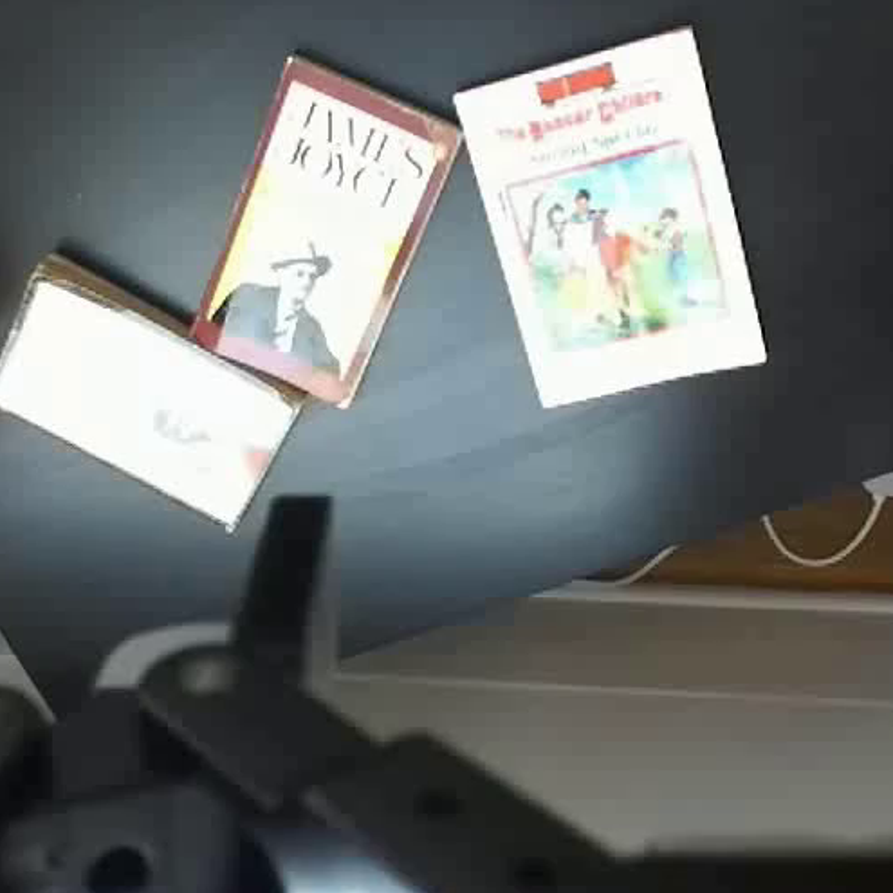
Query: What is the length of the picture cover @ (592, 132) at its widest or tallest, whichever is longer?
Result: 19.0 centimetres
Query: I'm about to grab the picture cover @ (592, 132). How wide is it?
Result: 13.5 centimetres
